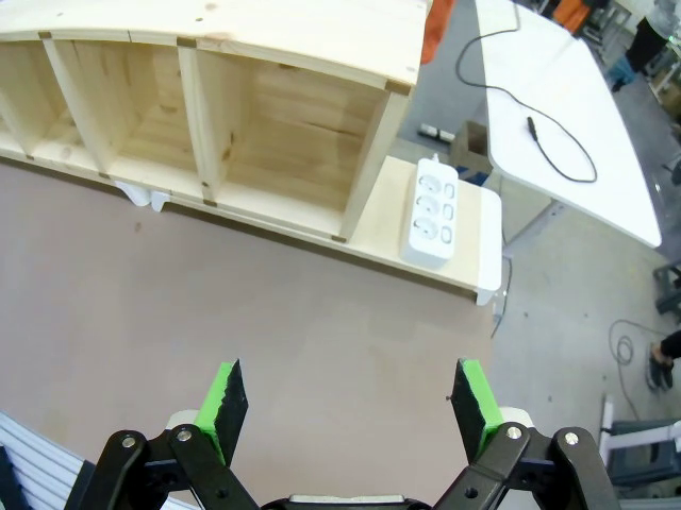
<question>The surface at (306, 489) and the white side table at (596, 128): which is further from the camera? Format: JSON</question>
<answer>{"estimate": "white side table at (596, 128)"}</answer>
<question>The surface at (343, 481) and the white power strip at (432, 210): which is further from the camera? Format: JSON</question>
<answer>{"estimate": "white power strip at (432, 210)"}</answer>
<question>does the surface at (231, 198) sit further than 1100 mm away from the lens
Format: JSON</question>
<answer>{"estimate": false}</answer>
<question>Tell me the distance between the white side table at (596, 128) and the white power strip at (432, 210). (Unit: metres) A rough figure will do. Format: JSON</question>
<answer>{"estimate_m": 0.89}</answer>
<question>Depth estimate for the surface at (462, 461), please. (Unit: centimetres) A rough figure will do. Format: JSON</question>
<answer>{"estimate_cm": 49}</answer>
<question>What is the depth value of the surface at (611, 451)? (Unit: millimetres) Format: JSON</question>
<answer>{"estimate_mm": 1369}</answer>
